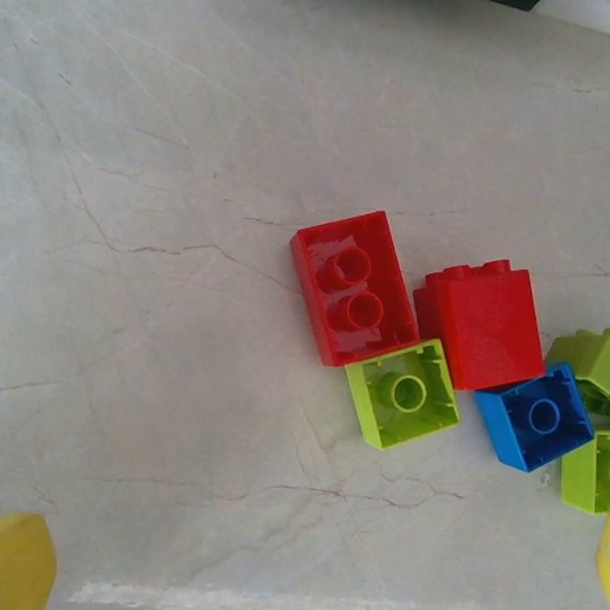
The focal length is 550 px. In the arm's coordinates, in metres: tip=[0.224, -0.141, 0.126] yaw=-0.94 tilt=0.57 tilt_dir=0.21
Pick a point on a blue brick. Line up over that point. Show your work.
Blue brick: pixel (534, 416)
Going straight down, the gripper lands at: (245, 451)
Error right in the image ≈ 0.106 m
Error up in the image ≈ 0.012 m
Image right, in the arm's axes = (cos(yaw), sin(yaw)) = (cos(-0.94), sin(-0.94)) = (0.590, -0.808)
Image up, in the arm's axes = (-sin(yaw), cos(yaw)) = (0.808, 0.590)
Move = error right × image right + error up × image up = 0.106 × (0.590, -0.808) + 0.012 × (0.808, 0.590) = (0.072, -0.079) m
Goal = tip + move = (0.224, -0.141) + (0.072, -0.079) = (0.296, -0.220) m
Length of the move = √(0.072² + (-0.079)²) = 0.107 m
Lined up before the move (within 0.02 m)? 0.107 ≥ 0.02, so no
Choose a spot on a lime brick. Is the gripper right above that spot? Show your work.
Lime brick: pixel (406, 393)
Going straight down, the gripper lands at: (245, 451)
Error right in the image ≈ 0.055 m
Error up in the image ≈ 0.022 m
Image right, in the arm's axes = (cos(yaw), sin(yaw)) = (cos(-0.94), sin(-0.94)) = (0.590, -0.808)
Image up, in the arm's axes = (-sin(yaw), cos(yaw)) = (0.808, 0.590)
Move = error right × image right + error up × image up = 0.055 × (0.590, -0.808) + 0.022 × (0.808, 0.590) = (0.050, -0.031) m
Goal = tip + move = (0.224, -0.141) + (0.050, -0.031) = (0.274, -0.172) m
Length of the move = √(0.050² + (-0.031)²) = 0.059 m
Lined up (within 0.02 m)? 0.059 ≥ 0.02, so no
